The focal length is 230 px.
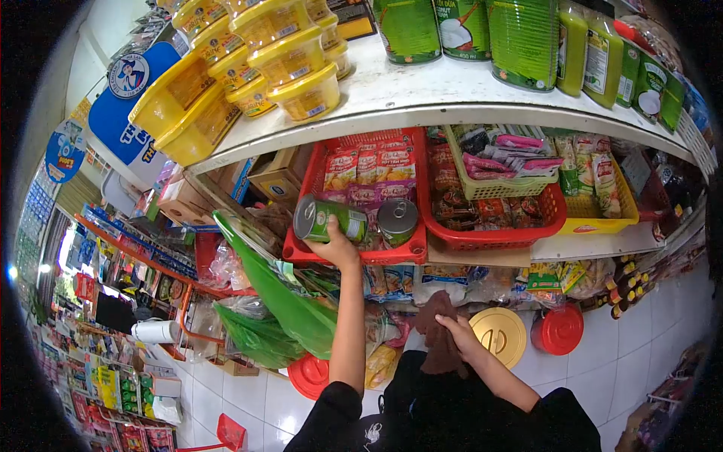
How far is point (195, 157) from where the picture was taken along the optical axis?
9.27 inches

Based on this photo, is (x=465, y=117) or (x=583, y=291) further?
(x=583, y=291)

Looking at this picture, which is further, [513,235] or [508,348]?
[508,348]

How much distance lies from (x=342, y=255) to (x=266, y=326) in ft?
1.648

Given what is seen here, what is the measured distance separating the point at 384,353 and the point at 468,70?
1.148m

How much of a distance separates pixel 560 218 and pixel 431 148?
0.353m

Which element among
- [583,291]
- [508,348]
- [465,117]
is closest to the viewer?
[465,117]

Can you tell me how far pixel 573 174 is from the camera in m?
0.412

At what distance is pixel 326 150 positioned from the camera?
706 millimetres

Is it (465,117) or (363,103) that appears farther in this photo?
(363,103)

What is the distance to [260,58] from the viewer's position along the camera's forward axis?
14.2 cm

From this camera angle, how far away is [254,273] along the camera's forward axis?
1.542 feet

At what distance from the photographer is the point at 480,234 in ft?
1.328

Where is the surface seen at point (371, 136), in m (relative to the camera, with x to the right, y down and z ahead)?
(0.007, -0.291, 0.714)

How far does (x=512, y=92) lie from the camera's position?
0.157 metres

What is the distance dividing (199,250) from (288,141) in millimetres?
930

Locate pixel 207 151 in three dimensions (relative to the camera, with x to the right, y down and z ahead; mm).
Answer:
(-222, -104, 251)

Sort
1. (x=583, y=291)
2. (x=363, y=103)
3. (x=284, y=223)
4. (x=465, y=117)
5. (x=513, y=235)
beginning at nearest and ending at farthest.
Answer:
(x=465, y=117) < (x=363, y=103) < (x=513, y=235) < (x=284, y=223) < (x=583, y=291)

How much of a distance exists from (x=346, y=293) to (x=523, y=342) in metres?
0.913

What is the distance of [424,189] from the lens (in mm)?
450

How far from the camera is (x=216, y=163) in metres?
0.267

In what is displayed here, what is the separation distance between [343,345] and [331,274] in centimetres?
17.2

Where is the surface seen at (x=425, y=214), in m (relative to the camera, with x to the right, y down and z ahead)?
(0.101, -0.023, 0.416)
